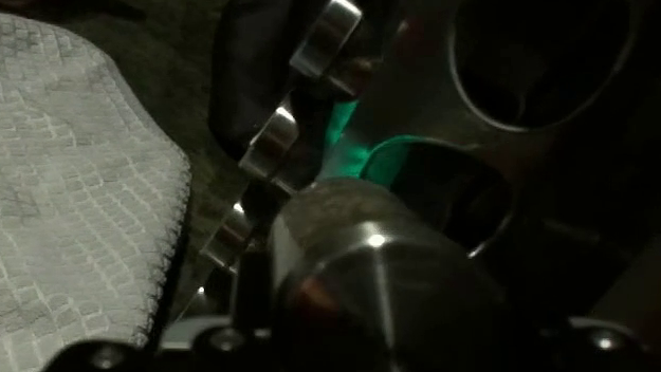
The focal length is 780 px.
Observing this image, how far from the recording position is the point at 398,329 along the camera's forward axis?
13.9 cm

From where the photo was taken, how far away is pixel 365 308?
13.9cm

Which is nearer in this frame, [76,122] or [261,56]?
[76,122]

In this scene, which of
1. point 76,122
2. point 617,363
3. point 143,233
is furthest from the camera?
point 76,122

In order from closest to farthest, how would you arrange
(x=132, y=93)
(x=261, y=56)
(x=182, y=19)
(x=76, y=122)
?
1. (x=76, y=122)
2. (x=132, y=93)
3. (x=261, y=56)
4. (x=182, y=19)

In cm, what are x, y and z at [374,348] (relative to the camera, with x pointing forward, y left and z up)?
(13.9, -0.8, -2.9)

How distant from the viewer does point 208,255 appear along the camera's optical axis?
0.366 meters

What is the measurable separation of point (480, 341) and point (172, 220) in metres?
0.394

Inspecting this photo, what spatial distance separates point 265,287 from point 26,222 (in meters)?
0.393

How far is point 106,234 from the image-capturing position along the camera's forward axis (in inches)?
19.36

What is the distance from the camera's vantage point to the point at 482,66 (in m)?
0.225

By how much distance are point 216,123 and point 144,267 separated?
252 millimetres

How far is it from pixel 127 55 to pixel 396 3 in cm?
49.4

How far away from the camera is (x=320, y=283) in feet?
0.456

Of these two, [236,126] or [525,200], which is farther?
[236,126]

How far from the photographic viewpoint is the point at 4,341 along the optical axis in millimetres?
399

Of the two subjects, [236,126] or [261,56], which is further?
[261,56]

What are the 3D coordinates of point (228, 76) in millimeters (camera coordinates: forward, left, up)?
(734, 97, 104)

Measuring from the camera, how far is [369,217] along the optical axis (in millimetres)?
152

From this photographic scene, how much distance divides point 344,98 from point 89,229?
0.258 meters

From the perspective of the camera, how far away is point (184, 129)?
2.196ft

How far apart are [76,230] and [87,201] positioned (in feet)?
0.131

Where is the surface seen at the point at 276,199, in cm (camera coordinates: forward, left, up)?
(34.6, 2.5, -0.6)
